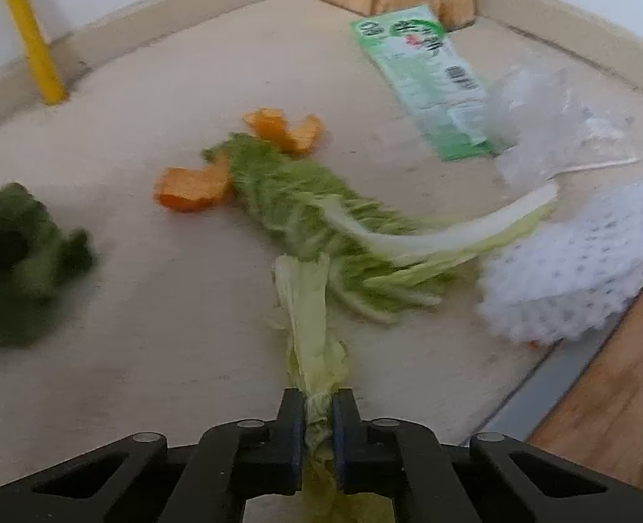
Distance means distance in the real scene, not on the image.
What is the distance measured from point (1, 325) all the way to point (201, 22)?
1.227 ft

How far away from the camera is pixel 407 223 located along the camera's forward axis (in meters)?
0.225

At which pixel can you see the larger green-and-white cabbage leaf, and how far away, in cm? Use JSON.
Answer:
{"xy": [354, 228], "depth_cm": 20.8}

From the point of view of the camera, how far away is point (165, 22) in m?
0.417

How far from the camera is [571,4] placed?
0.342 meters

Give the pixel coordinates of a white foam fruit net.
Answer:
(586, 254)

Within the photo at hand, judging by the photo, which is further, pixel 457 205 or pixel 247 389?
pixel 457 205

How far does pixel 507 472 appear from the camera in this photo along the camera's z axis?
0.235ft

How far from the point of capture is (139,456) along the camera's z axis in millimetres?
77

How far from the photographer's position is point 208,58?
14.95 inches

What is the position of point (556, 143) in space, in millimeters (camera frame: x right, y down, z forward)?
(105, -55, 192)

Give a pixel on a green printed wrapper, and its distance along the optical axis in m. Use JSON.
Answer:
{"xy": [419, 74], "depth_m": 0.319}

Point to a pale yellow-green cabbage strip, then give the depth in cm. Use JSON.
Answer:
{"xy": [313, 331], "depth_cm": 16.6}

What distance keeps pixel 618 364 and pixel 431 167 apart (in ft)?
0.499

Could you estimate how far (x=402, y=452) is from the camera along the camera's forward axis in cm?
8.2

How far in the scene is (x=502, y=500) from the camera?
6.8 cm

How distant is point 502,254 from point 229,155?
148mm

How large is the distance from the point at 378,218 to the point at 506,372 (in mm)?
91

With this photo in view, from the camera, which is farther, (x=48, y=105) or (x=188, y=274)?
(x=48, y=105)

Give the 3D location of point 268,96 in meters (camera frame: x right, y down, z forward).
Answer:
(-0.038, -0.118, 0.325)
